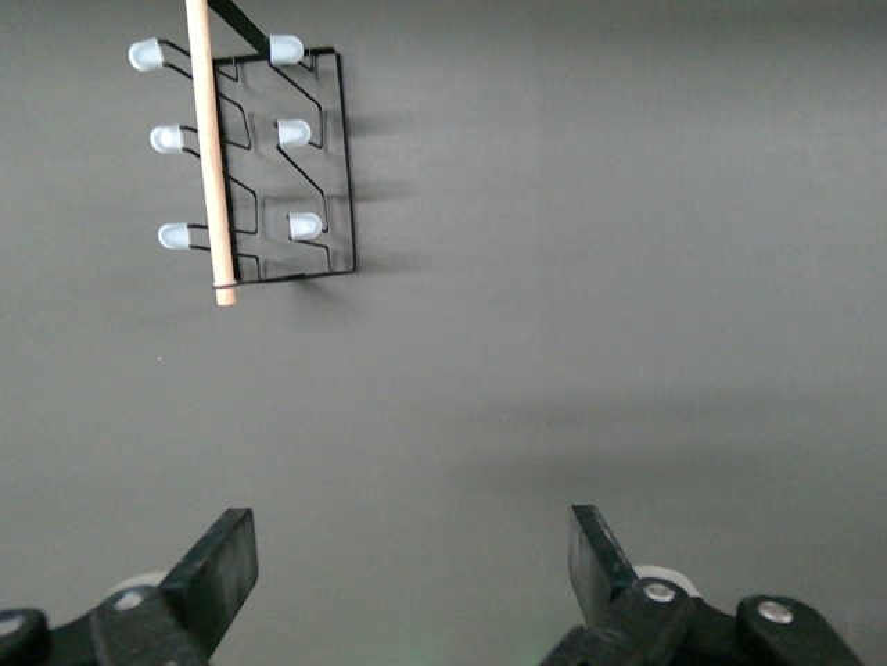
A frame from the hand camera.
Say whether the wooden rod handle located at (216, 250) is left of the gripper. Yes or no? Yes.
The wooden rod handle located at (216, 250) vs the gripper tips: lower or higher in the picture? Higher.
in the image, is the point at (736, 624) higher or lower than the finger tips Lower.
